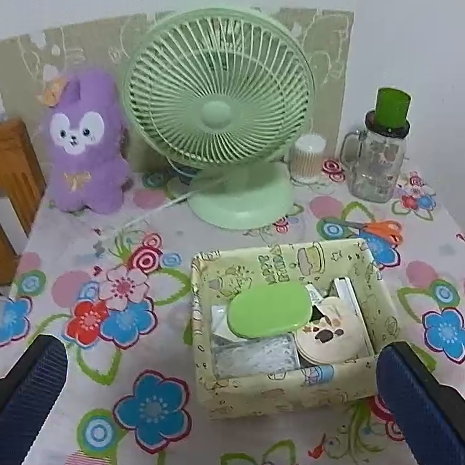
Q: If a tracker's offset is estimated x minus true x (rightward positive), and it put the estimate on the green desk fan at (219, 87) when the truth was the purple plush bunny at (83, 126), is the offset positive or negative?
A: positive
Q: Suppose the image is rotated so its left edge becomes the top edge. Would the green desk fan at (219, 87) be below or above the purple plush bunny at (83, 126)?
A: below
